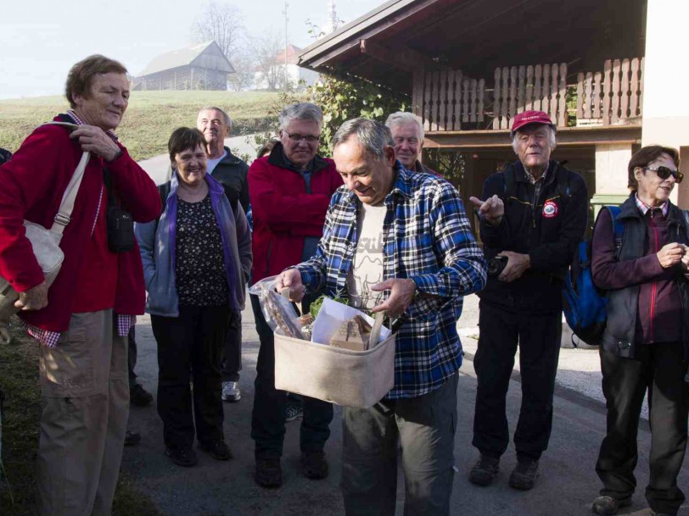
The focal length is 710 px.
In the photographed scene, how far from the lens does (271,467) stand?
162 inches

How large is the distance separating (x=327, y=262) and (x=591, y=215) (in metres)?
7.94

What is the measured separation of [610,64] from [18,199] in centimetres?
976

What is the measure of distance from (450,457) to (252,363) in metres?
4.15

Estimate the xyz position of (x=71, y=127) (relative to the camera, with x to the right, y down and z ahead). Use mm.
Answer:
(-1139, -546, 2957)

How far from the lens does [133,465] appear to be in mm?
4299

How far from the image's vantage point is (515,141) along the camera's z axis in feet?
13.8

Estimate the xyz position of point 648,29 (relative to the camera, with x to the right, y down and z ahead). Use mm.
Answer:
(3716, -2799, 8708)

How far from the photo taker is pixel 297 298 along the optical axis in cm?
277

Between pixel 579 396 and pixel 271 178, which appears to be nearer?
pixel 271 178

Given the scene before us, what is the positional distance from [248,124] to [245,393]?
34812 mm

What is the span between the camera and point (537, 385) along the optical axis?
13.5 feet

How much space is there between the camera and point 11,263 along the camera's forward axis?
2.66 metres

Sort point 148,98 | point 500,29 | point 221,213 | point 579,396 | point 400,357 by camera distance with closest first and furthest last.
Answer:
point 400,357 < point 221,213 < point 579,396 < point 500,29 < point 148,98

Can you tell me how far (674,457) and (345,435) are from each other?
72.8 inches

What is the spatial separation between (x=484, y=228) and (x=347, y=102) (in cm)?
834

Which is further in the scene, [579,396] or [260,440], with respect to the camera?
[579,396]

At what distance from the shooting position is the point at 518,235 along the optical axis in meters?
4.13

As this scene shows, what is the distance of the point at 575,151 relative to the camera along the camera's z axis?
1342cm

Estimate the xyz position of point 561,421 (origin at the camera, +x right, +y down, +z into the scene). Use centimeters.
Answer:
(163, 123, 537)

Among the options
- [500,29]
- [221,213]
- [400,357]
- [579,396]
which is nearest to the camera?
[400,357]

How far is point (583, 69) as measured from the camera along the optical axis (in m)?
13.2
